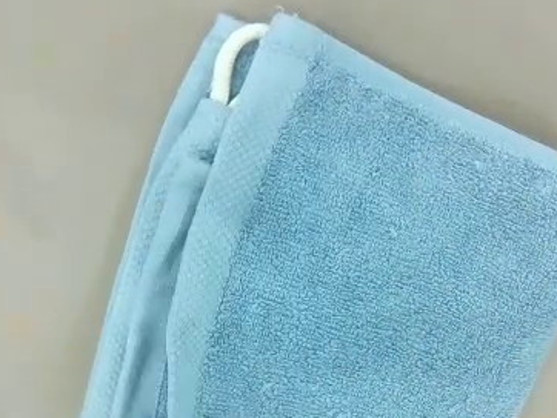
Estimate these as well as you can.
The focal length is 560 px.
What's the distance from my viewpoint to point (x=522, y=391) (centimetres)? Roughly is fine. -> Around 23 cm
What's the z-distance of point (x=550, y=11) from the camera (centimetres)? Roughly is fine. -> Around 19 cm
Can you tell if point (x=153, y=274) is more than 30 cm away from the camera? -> No
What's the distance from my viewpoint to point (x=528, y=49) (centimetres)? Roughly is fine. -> Around 20 cm
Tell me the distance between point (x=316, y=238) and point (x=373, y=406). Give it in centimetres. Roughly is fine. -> Around 8 cm
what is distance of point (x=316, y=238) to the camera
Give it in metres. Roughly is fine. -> Around 0.20 m
